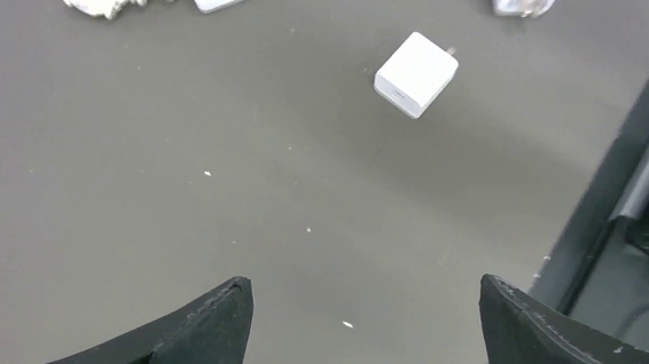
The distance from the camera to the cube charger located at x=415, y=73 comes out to 40.9 cm.
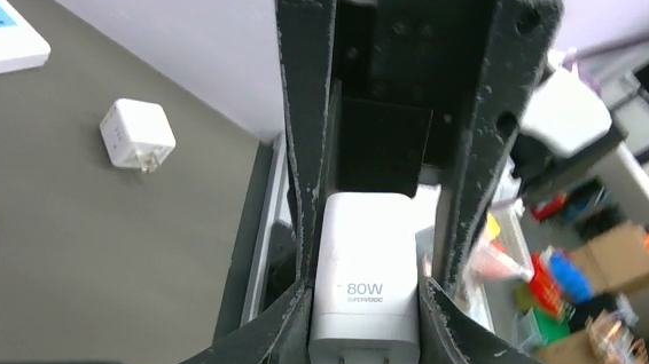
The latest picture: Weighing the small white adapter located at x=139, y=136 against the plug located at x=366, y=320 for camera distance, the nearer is the plug.
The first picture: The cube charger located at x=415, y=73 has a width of 6.6 cm.
